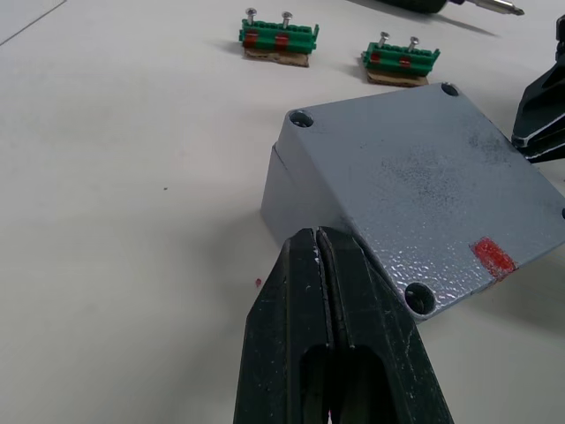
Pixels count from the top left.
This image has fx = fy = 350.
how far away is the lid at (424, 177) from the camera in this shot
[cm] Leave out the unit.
10.9

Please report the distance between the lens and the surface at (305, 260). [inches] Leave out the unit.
3.2

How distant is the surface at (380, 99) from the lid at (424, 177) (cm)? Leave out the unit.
3.5

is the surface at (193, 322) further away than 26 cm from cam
no

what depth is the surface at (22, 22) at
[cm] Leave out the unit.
20.1

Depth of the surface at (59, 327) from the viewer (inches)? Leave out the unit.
4.5

